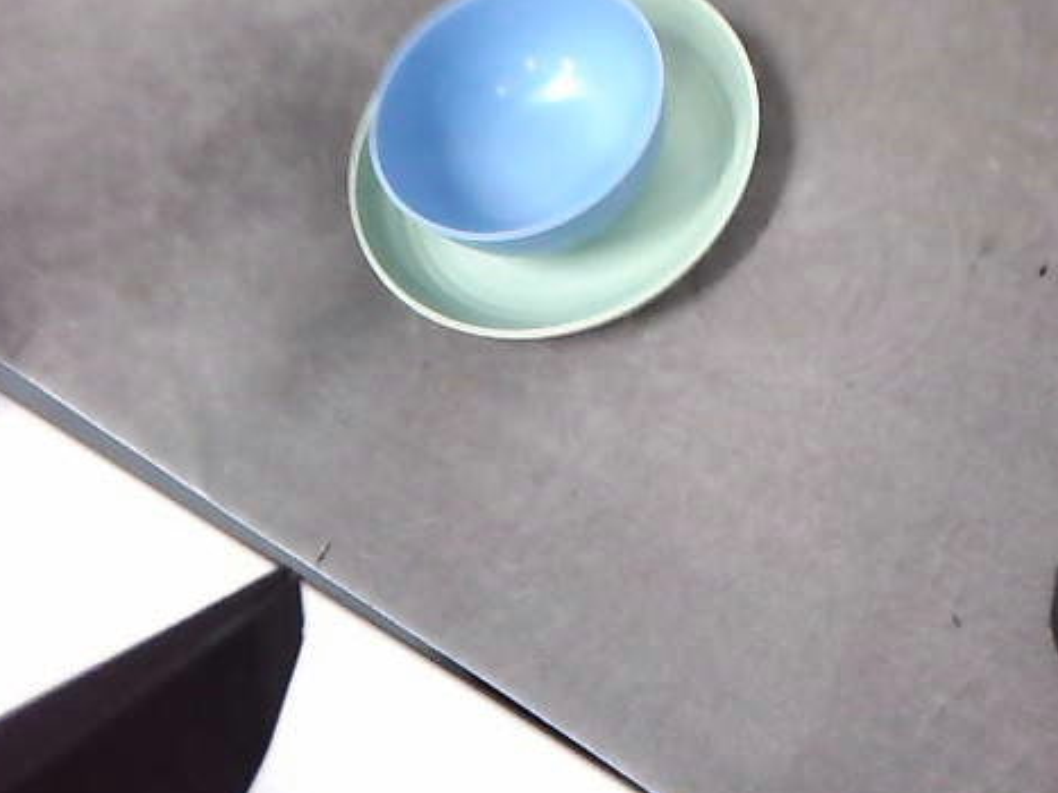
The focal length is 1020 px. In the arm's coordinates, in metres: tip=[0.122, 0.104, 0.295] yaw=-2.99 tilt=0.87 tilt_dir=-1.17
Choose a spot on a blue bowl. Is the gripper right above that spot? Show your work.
Blue bowl: pixel (519, 100)
Where the gripper would land: (889, 776)
Error right in the picture ≈ -0.151 m
Error up in the picture ≈ 0.304 m
Picture right, in the arm's axes = (cos(yaw), sin(yaw)) = (cos(-2.99), sin(-2.99)) = (-0.989, -0.151)
Picture up, in the arm's axes = (-sin(yaw), cos(yaw)) = (0.151, -0.989)
Move = error right × picture right + error up × picture up = -0.151 × (-0.989, -0.151) + 0.304 × (0.151, -0.989) = (0.195, -0.278) m
New position = tip + move = (0.122, 0.104) + (0.195, -0.278) = (0.317, -0.174) m
Length of the move = √(0.195² + (-0.278)²) = 0.340 m
Lined up (within 0.02 m)? 0.340 ≥ 0.02, so no
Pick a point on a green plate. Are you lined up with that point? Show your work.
Green plate: pixel (470, 288)
Where the gripper would land: (889, 776)
Error right in the picture ≈ -0.179 m
Error up in the picture ≈ 0.215 m
Picture right, in the arm's axes = (cos(yaw), sin(yaw)) = (cos(-2.99), sin(-2.99)) = (-0.989, -0.151)
Picture up, in the arm's axes = (-sin(yaw), cos(yaw)) = (0.151, -0.989)
Move = error right × picture right + error up × picture up = -0.179 × (-0.989, -0.151) + 0.215 × (0.151, -0.989) = (0.209, -0.186) m
New position = tip + move = (0.122, 0.104) + (0.209, -0.186) = (0.331, -0.082) m
Length of the move = √(0.209² + (-0.186)²) = 0.280 m
Lined up (within 0.02 m)? 0.280 ≥ 0.02, so no
